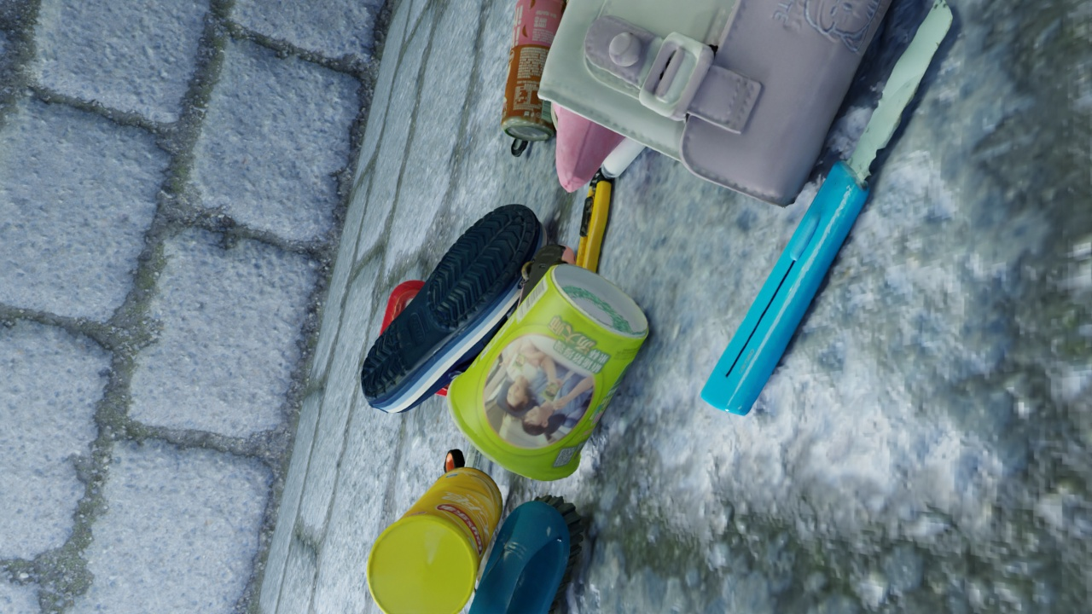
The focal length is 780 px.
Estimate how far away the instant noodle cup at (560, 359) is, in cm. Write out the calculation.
Endpoints: (595, 272), (493, 462)
Physical size ≈ 15.1 cm
Size in pixels = sqrt((595 - 493)^2 + (462 - 272)^2) = 216 px
Distance = focal length * physical size / size in pixels = 780 * 15.1 / 216 = 54.5 cm
